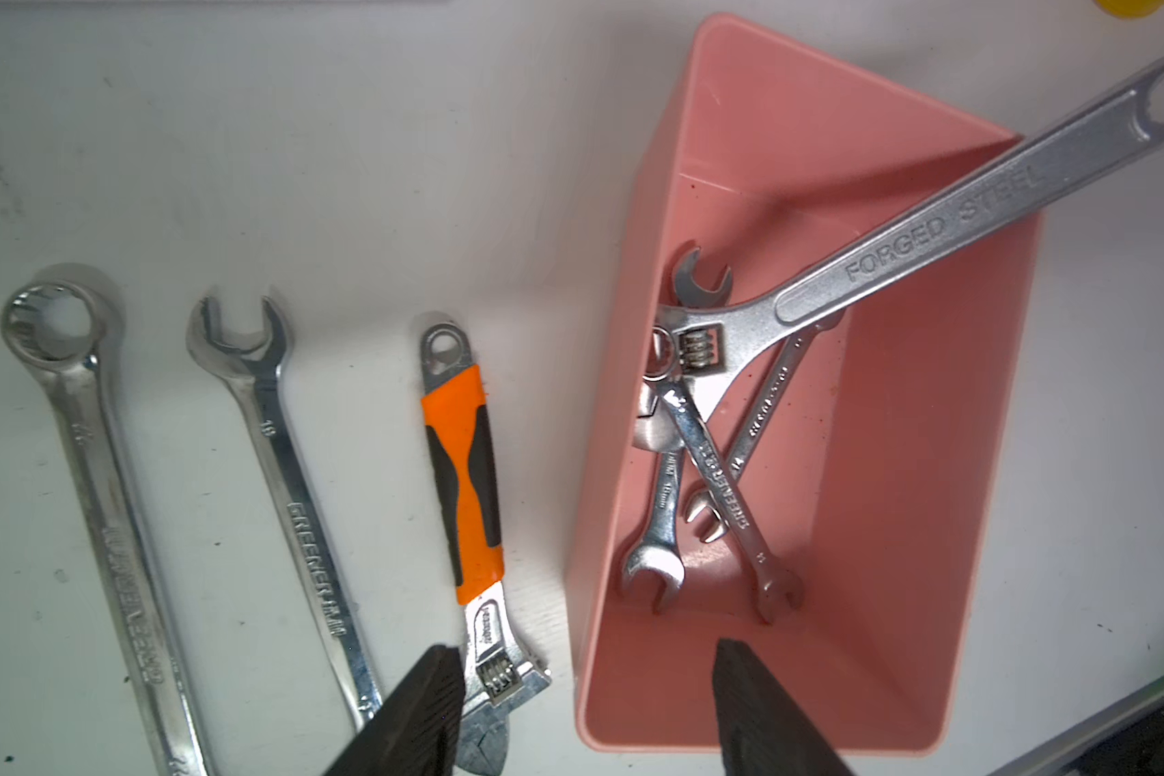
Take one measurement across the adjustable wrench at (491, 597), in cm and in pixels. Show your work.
Physical span ≈ 18.9 cm
Endpoints: (467, 337), (506, 757)
Span in pixels = √((506 − 467)² + (757 − 337)²) = 422 px
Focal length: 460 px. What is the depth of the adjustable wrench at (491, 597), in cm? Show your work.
Distance = focal length × physical span ÷ span in pixels = 460 × 18.9 ÷ 422 = 20.6 cm
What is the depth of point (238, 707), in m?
0.205
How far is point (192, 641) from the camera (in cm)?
20.0
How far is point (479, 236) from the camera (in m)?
0.215
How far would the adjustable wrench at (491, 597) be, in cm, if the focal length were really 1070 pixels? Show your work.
Distance = focal length × physical span ÷ span in pixels = 1070 × 18.9 ÷ 422 = 47.9 cm
